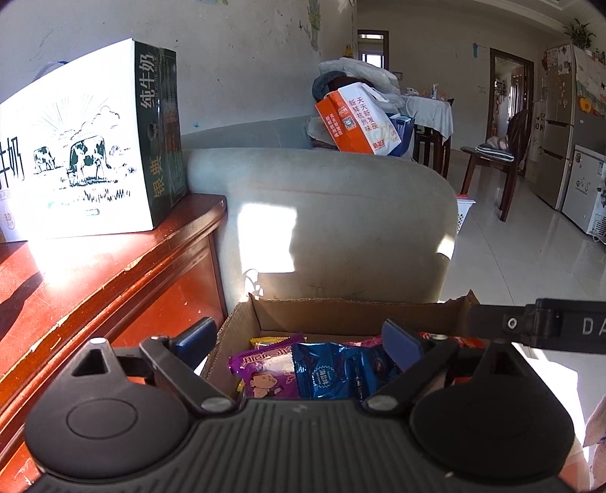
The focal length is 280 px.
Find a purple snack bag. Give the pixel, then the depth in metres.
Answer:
(265, 374), 0.239 metres

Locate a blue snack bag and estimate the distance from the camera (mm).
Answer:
[333, 374], 196 mm

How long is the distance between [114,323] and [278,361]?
0.160 meters

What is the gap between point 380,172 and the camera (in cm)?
28.5

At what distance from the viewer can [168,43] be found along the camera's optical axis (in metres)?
0.565

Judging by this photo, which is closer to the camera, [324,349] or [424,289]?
[324,349]

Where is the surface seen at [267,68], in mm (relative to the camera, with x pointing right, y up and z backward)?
(-145, 861, -1092)

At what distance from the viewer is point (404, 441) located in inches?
1.84

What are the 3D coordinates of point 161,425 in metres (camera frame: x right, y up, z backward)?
(-0.030, -0.037, -0.049)

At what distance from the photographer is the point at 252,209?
0.346 meters

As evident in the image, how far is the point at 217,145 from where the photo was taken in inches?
32.58

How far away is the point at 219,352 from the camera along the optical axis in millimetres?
260

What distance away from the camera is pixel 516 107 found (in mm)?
3154

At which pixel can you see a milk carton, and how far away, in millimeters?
(87, 152), 211 millimeters

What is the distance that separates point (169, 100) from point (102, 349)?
0.951ft

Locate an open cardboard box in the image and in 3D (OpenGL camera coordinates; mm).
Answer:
(352,317), at (68, -78, -347)

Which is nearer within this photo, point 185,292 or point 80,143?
point 80,143

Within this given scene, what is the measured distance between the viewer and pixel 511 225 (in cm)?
152.1

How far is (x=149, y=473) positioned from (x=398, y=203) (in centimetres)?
30.2

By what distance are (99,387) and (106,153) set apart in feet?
0.810

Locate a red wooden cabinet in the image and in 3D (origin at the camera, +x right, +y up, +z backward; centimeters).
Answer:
(95, 273), at (-17.4, -1.5, -19.6)

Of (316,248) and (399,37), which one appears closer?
(316,248)
